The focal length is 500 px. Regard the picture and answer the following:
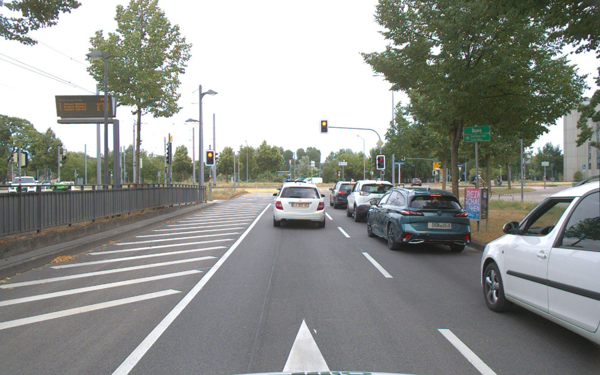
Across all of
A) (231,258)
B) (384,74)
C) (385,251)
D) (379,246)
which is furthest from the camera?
(384,74)

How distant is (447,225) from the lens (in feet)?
37.2

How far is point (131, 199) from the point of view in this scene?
626 inches

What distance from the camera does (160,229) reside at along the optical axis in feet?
50.6

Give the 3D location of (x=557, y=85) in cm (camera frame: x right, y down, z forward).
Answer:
(787, -294, 1569)

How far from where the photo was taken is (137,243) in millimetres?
12128

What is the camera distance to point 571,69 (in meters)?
18.6

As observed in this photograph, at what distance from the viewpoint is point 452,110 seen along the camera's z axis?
643 inches

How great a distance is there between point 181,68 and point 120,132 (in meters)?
3.86

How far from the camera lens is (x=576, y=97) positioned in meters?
16.0

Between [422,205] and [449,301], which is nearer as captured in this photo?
[449,301]

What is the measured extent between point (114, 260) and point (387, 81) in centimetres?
1236

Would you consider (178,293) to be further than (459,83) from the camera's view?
No

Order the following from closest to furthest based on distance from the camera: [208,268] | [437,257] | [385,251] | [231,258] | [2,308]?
[2,308] → [208,268] → [231,258] → [437,257] → [385,251]

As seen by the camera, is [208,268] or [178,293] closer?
[178,293]

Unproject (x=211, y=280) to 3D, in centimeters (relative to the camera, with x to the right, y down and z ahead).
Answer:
(-145, 142, 782)

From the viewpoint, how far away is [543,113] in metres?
16.8

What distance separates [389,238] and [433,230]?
1.34 meters

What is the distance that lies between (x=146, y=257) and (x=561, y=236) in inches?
299

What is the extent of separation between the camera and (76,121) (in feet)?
49.2

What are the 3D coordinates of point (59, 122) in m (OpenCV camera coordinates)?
(-7.28, -1.74, 14.96)

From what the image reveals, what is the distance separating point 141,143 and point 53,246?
8.52 meters

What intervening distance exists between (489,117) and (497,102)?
0.52 metres
